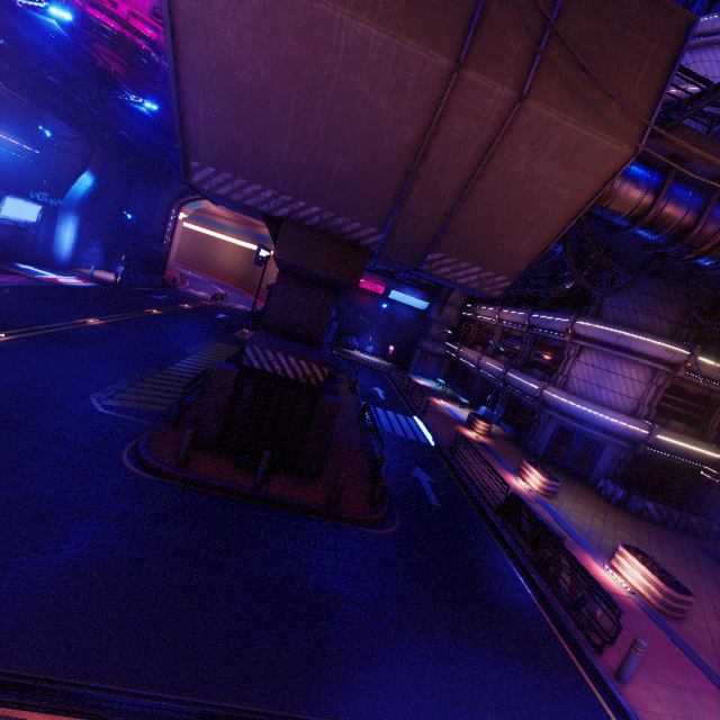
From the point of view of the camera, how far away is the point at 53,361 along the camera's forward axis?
45.4ft

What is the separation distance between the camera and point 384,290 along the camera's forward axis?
132ft

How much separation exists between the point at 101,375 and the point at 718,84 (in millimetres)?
20165

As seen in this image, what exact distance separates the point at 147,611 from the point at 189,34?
11.1 meters

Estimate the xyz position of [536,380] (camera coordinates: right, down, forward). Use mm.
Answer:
(11936, 1411, 24406)

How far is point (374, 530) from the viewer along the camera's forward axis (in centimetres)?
1049

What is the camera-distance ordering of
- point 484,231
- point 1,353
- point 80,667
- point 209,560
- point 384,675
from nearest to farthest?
point 80,667 < point 384,675 < point 209,560 < point 484,231 < point 1,353

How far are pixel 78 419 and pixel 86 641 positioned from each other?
24.1 feet

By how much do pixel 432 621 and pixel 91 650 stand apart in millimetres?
6390

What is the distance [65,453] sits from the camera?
9.20 m

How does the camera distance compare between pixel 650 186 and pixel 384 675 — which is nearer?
pixel 384 675

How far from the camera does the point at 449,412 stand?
27.5 metres

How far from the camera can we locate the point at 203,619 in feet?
20.9

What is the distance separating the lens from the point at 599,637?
29.8 feet

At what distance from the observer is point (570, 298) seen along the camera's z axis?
25.2 meters

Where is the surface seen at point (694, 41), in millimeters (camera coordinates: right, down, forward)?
(23126, -22038, 24875)

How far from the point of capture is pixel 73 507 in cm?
769

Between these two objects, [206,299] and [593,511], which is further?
[206,299]

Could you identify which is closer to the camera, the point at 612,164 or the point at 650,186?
the point at 612,164

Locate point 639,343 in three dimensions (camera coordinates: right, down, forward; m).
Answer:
(15.20, -0.89, 19.58)

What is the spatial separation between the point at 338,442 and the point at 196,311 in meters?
24.2

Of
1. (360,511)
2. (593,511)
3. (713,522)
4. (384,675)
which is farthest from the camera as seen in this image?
(713,522)

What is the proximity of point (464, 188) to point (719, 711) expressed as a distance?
1337 centimetres
